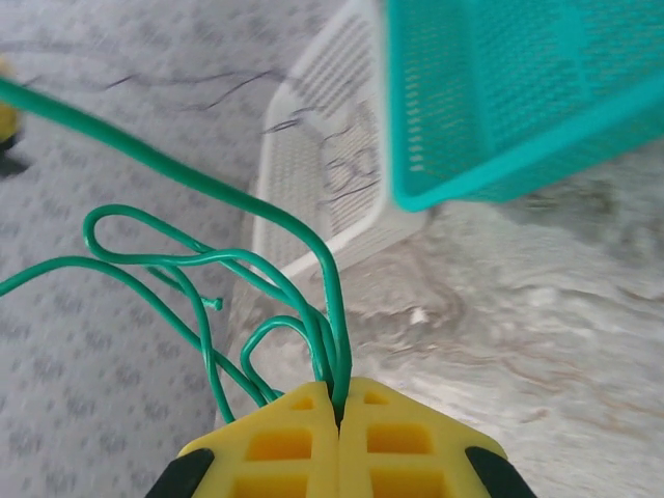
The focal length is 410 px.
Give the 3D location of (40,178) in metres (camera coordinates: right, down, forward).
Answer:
(-0.563, -0.136, 0.771)

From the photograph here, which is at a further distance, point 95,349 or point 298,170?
point 95,349

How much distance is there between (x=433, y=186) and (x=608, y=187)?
5.18 inches

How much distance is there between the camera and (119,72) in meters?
0.700

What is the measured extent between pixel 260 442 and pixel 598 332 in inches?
11.58

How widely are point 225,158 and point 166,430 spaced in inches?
22.92

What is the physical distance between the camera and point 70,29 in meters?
0.626

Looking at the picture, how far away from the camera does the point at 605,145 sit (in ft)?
0.897

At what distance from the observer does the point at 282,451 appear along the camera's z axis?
0.072 meters

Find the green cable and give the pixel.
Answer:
(330, 332)

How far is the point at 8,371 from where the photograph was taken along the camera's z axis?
661mm

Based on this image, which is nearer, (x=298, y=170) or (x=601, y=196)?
(x=601, y=196)

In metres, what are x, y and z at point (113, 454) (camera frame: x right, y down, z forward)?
(-0.391, 0.366, 0.714)

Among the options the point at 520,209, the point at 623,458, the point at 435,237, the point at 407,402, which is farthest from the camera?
the point at 435,237

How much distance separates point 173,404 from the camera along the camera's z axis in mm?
797

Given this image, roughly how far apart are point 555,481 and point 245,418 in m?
0.301

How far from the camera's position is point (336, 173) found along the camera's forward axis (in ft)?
2.061

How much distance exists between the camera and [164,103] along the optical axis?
76.8 centimetres
